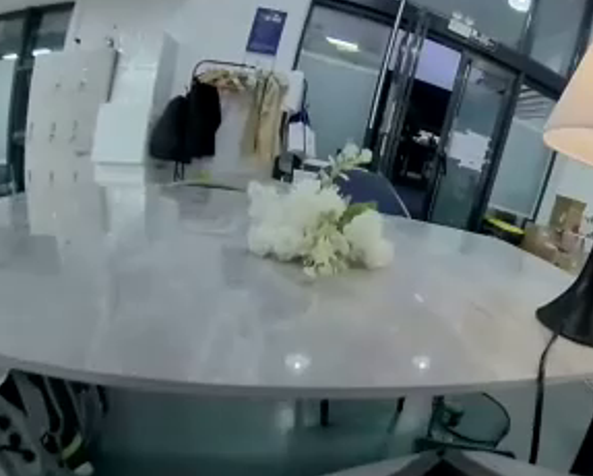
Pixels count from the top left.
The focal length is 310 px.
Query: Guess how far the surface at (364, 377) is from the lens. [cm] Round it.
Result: Approximately 17 cm.
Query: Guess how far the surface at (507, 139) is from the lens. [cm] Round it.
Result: Approximately 331 cm.
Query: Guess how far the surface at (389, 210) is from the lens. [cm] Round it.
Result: Approximately 123 cm.
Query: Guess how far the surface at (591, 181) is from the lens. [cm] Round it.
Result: Approximately 287 cm.
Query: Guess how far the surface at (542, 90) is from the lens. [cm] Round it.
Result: Approximately 310 cm.
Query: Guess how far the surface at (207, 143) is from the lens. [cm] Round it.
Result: Approximately 325 cm.
